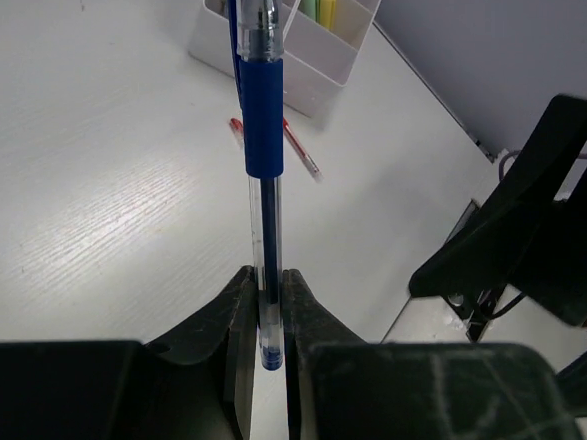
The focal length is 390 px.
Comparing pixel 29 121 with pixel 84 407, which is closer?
pixel 84 407

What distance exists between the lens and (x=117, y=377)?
0.034m

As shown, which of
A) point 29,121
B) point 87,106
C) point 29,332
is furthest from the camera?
point 87,106

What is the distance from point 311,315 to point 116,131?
14.37 inches

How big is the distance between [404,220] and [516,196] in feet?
1.203

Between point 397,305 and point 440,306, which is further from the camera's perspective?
point 440,306

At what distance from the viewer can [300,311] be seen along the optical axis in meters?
0.097

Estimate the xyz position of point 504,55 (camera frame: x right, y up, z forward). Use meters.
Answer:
(0.356, 0.278, 0.671)

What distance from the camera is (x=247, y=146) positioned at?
10.0cm

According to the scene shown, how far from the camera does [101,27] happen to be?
43.0 centimetres

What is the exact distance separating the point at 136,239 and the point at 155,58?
0.734ft

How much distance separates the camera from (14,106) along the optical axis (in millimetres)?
351

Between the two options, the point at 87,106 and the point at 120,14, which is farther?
the point at 120,14

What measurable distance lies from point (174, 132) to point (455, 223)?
0.426 metres

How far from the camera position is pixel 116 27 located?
440 millimetres

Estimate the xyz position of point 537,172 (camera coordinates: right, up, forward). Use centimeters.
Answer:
(11.3, 2.2, 18.2)

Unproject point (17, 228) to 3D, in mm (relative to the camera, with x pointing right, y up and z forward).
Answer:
(-226, -7, 313)

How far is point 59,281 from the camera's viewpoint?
312 mm

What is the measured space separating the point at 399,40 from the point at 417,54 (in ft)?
0.144

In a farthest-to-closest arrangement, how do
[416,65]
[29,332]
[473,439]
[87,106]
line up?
[416,65] > [87,106] > [29,332] > [473,439]

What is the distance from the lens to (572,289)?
7.54 inches

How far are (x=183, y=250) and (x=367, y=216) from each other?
24.7 centimetres

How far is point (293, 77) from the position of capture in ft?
1.565
